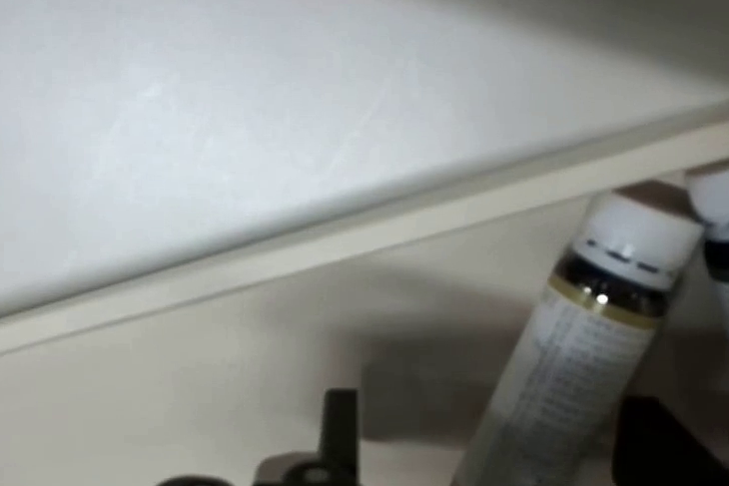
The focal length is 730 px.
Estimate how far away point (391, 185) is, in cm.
16.0
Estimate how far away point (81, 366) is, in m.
0.181
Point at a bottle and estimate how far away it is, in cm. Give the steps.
Location: (606, 295)
Edges: (523, 330), (626, 383)
Size in the image = √((626 − 523)² + (383 − 330)²) = 116 px
Physical size ≈ 2.3 cm
Distance from the camera = focal length × physical size / size in the image = 730 × 2.3 / 116 = 14.5 cm
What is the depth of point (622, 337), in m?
0.145
